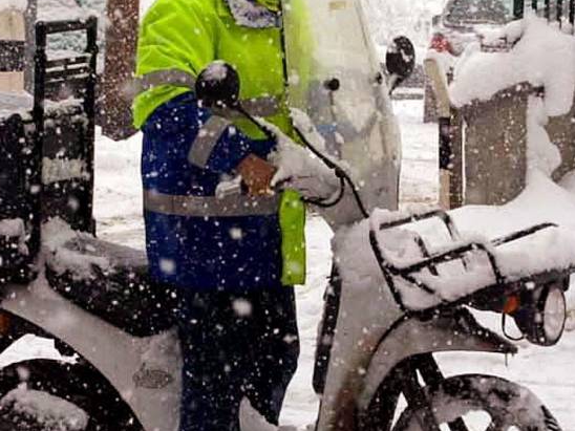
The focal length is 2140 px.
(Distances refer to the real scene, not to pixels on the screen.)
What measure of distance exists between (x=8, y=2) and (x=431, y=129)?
5.73 m

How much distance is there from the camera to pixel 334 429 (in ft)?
19.4

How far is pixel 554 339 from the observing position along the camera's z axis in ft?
18.8

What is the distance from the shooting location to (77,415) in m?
6.22

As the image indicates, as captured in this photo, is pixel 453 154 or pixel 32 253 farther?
pixel 453 154

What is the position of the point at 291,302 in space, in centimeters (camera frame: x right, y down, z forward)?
(1, 26, 628)

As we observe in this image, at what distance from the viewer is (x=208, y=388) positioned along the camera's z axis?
5.96m

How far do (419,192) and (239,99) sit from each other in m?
10.1

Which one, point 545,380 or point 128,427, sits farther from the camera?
point 545,380

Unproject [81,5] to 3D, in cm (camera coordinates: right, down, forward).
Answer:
(-191, -195, 1983)

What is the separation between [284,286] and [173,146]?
0.62 metres

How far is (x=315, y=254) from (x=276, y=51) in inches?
255

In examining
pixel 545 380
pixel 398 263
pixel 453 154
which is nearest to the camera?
pixel 398 263

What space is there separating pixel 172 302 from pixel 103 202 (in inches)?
340

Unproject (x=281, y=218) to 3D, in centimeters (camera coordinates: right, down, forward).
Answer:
(-2, 1, 592)

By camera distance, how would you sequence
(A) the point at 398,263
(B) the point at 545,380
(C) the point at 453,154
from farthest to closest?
1. (C) the point at 453,154
2. (B) the point at 545,380
3. (A) the point at 398,263

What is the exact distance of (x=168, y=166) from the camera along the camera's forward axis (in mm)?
5869

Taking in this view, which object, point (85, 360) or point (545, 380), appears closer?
point (85, 360)

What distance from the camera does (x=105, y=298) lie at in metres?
6.16

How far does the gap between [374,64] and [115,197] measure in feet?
30.5

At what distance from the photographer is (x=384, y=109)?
19.5ft

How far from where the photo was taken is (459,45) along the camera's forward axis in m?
23.6

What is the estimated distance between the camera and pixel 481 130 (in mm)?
11185
